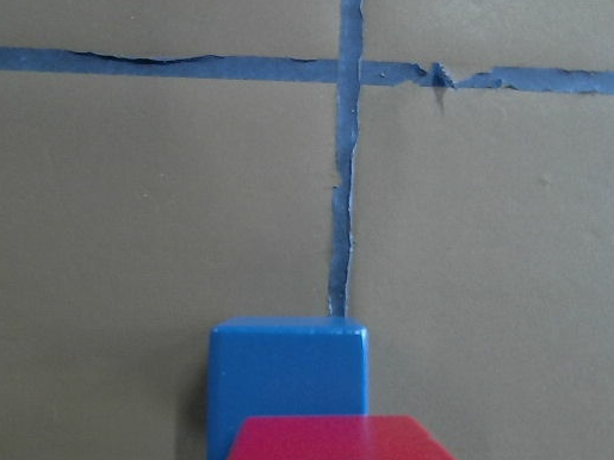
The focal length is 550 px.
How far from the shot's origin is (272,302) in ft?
0.721

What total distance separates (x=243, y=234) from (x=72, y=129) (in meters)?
0.082

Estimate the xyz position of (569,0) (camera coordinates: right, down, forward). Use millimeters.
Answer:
(108, -95, 233)

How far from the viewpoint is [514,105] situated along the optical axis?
22.9cm

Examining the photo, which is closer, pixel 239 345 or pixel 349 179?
pixel 239 345

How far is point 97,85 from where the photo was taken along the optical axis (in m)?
0.227

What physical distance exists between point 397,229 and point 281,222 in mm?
46

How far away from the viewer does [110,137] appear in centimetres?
22.5

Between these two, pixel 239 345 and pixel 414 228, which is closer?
pixel 239 345

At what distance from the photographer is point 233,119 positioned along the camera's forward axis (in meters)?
0.226

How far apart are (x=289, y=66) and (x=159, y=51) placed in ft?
0.176

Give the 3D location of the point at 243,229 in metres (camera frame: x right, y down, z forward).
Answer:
(-0.025, 0.000, 0.222)

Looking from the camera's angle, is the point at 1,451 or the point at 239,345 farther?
the point at 1,451

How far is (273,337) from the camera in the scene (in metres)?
0.172

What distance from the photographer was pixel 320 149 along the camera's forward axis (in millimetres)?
226

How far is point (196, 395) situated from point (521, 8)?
0.205 metres

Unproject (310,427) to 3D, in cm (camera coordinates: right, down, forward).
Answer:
(0.1, 5.5, 15.2)

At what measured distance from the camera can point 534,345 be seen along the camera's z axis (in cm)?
22.0

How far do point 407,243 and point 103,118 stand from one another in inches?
5.25

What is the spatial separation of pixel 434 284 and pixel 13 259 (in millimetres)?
169

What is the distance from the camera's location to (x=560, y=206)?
22.6 cm
